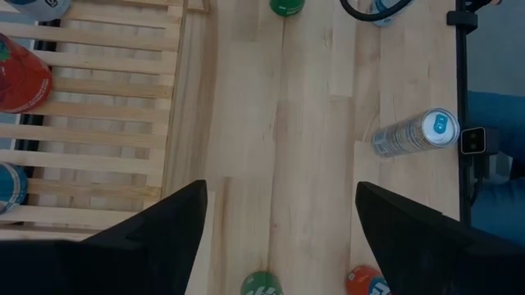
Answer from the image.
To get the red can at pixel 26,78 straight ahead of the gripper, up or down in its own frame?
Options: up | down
up
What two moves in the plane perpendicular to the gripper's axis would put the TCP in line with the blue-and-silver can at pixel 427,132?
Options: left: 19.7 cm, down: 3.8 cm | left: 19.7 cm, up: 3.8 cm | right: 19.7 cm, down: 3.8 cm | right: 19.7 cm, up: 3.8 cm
right: 19.7 cm, down: 3.8 cm
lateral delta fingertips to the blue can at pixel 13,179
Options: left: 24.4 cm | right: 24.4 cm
left: 24.4 cm
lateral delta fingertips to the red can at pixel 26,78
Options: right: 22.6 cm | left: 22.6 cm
left: 22.6 cm
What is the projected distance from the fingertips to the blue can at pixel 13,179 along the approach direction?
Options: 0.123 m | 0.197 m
0.123 m
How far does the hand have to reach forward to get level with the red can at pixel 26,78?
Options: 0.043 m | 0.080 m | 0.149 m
0.149 m
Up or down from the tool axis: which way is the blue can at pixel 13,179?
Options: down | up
down
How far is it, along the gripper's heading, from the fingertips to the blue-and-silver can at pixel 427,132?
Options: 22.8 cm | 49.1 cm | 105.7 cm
22.8 cm
